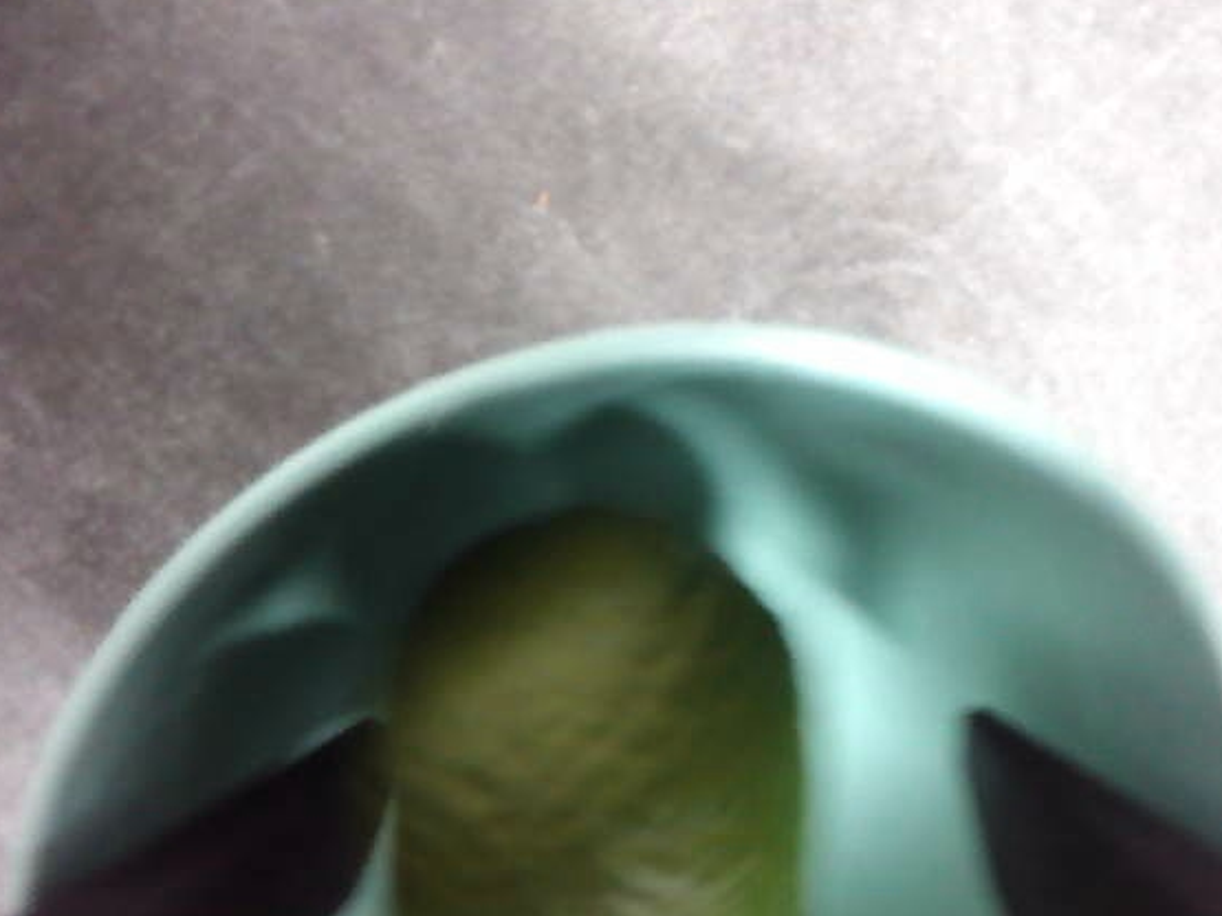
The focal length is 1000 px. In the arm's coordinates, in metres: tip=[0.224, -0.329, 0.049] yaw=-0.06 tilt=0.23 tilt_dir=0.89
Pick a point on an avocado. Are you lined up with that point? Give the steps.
Avocado: at (591, 776)
Going straight down, the gripper lands at: (680, 740)
Gap right in the image ≈ -0.012 m
Gap up in the image ≈ 0.005 m, ignoring height (the point only appears below the landing spot because of the viewpoint)
Image right, in the arm's axes = (cos(yaw), sin(yaw)) = (cos(-0.06), sin(-0.06)) = (0.998, -0.060)
Image up, in the arm's axes = (-sin(yaw), cos(yaw)) = (0.060, 0.998)
Move = gap right · image right + gap up · image up = -0.012 · (0.998, -0.060) + 0.005 · (0.060, 0.998) = (-0.012, 0.006) m
Goal = tip + move = (0.224, -0.329) + (-0.012, 0.006) = (0.212, -0.323) m
Distance to move = √((-0.012)² + 0.006²) = 0.013 m
Lined up (within 0.02 m)? 0.013 < 0.02, so yes
